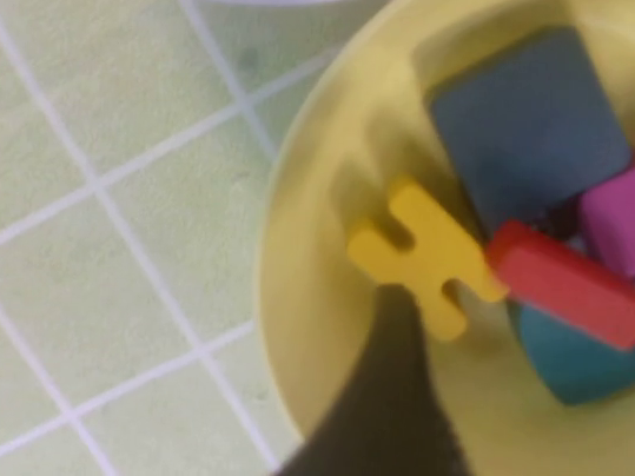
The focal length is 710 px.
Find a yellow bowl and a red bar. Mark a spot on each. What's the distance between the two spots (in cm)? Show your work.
Yellow bowl: at (302, 265), depth ≈ 14.7 cm
Red bar: at (570, 282), depth ≈ 14.3 cm
Gap across the image ≈ 5.4 cm
Depth gap = 14.7 - 14.3 = 0.4 cm
Total distance = √(gap across the image² + depth gap²) = √(5.4² + 0.4²) = 5.4 cm
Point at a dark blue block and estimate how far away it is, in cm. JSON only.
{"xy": [530, 123], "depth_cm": 14.7}
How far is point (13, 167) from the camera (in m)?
0.172
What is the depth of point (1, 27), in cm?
16.4
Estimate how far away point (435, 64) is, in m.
0.155
